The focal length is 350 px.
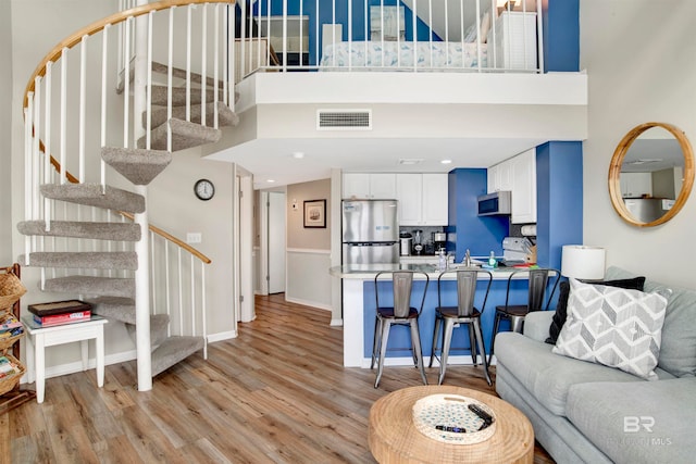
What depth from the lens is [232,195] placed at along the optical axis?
4203mm

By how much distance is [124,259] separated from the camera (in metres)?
2.66

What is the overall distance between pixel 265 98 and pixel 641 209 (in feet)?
10.0

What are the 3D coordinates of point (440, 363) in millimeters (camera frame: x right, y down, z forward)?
(772, 1092, 2926)

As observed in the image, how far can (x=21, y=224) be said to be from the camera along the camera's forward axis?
2410mm

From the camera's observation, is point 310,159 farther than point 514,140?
Yes

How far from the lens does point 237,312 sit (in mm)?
4633

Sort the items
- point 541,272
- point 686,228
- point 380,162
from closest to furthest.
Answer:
point 686,228 → point 541,272 → point 380,162

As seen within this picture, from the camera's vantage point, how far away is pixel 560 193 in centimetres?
326

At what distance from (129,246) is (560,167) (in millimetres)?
4007

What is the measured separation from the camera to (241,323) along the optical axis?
480cm

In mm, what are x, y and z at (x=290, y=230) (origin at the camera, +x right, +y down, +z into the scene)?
(-995, -19, 6141)

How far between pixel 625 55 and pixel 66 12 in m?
4.71

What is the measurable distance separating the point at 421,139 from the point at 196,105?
6.31 feet

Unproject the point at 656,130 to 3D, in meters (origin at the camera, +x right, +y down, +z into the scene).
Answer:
(2.14, -0.70, 2.45)

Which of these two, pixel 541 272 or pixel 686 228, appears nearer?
pixel 686 228

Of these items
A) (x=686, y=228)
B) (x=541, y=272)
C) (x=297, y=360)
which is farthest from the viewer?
(x=297, y=360)

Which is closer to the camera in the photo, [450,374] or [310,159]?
[450,374]

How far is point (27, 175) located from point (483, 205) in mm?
4507

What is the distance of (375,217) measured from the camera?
4754 millimetres

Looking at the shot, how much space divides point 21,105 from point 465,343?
444cm

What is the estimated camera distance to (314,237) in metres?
5.74

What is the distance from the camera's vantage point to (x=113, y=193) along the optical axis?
232 cm
